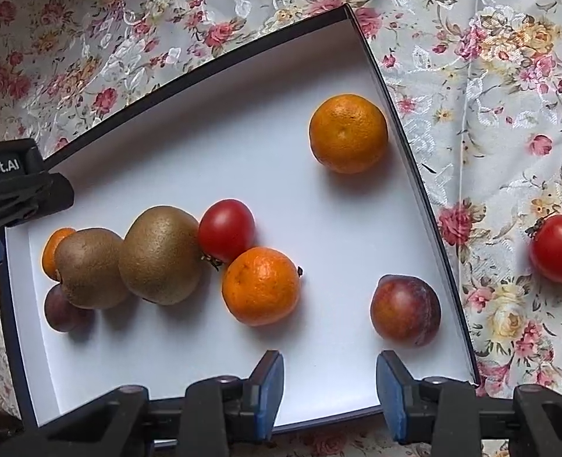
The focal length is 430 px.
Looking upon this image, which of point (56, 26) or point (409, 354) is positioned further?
point (56, 26)

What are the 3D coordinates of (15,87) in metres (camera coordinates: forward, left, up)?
(0.385, 0.287, 0.153)

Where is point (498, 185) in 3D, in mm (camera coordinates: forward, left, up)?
(211, -115, 24)

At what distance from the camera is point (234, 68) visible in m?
0.25

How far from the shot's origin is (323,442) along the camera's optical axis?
22.8 centimetres

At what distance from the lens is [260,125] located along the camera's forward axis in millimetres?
265

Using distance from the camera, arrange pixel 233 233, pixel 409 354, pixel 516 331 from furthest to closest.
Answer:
pixel 233 233, pixel 409 354, pixel 516 331

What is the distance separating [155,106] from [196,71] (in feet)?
0.13

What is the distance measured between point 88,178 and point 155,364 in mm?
149

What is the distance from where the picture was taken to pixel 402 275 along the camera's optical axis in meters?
0.21

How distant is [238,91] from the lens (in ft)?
0.88

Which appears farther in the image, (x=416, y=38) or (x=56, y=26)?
(x=56, y=26)

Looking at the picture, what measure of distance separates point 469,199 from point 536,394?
0.507 ft

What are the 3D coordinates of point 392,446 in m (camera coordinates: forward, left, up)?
(0.213, -0.060, -0.120)

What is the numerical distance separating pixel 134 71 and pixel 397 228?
24.1 centimetres

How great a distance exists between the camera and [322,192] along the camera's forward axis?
245 millimetres

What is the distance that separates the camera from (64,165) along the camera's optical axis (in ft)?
0.96

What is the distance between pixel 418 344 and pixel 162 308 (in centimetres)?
16.2

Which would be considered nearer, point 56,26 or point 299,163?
point 299,163

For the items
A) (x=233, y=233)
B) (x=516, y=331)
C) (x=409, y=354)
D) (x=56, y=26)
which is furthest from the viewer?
(x=56, y=26)

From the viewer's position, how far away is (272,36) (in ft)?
0.75

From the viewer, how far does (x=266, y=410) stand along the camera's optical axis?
3.68 inches

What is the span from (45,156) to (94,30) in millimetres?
130
